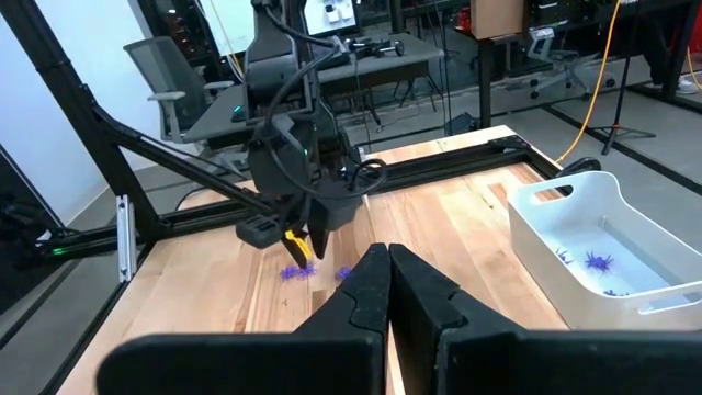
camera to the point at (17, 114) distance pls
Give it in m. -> 2.36 meters.
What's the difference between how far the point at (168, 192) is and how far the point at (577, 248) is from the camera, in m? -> 2.42 meters.
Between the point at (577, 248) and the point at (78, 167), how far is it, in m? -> 3.55 meters.
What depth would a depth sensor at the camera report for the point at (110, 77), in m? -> 2.83 meters.
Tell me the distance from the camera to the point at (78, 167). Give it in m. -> 2.87 meters.
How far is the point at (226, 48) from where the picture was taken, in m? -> 2.87 meters.
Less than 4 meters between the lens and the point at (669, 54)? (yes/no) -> Yes.
